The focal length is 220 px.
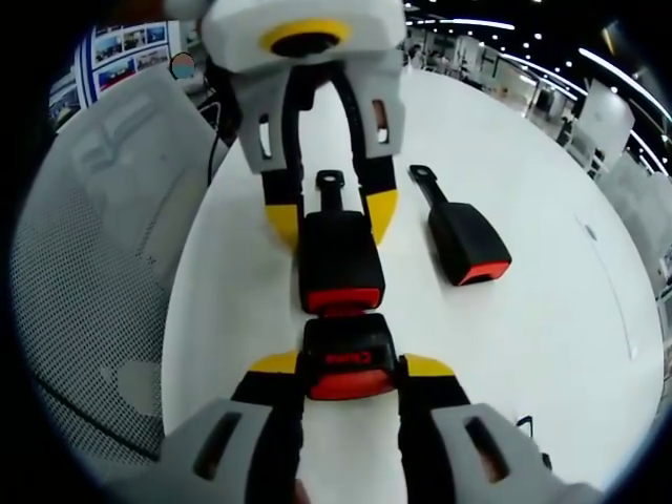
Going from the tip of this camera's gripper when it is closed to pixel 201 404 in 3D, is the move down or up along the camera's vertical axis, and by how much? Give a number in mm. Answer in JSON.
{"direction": "down", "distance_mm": 35}

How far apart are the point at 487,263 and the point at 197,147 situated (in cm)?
34.4

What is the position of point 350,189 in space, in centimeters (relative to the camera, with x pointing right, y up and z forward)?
(0.6, 6.6, 21.1)

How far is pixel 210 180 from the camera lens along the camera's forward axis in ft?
0.76

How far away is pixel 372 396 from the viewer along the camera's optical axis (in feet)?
0.37

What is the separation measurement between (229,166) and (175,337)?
21.2cm

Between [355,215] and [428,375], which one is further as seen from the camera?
[355,215]

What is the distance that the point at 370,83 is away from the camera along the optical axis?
0.09 m

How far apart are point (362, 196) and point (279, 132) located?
6.5 cm

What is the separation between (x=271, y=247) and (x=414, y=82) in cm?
87.4

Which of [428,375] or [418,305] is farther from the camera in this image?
[418,305]

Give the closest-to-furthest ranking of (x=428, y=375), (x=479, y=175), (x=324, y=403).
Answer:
(x=428, y=375) < (x=324, y=403) < (x=479, y=175)

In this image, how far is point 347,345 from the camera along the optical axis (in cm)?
10.6

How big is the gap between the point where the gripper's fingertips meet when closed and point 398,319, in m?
0.04

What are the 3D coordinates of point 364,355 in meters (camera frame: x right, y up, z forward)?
(0.010, -0.049, 0.103)

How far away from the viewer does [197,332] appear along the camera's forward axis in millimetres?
127

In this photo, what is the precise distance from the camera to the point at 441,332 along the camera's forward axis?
0.13 meters

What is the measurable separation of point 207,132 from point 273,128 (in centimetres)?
22.9

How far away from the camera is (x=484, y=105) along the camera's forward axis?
58.3 centimetres

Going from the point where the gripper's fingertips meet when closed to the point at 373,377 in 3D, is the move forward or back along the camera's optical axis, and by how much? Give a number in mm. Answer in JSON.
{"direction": "back", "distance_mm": 27}

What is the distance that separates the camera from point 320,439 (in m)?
0.10

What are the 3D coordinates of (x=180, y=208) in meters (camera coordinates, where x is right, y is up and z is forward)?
(-0.187, 0.055, 0.199)

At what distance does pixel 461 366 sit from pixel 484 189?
0.21m

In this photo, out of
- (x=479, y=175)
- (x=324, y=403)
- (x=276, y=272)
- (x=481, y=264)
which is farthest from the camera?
(x=479, y=175)

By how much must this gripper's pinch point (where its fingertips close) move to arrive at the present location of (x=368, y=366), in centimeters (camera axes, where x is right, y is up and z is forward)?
(0.8, 0.7, -2.6)

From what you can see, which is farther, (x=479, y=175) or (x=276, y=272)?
(x=479, y=175)

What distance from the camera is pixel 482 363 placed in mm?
119
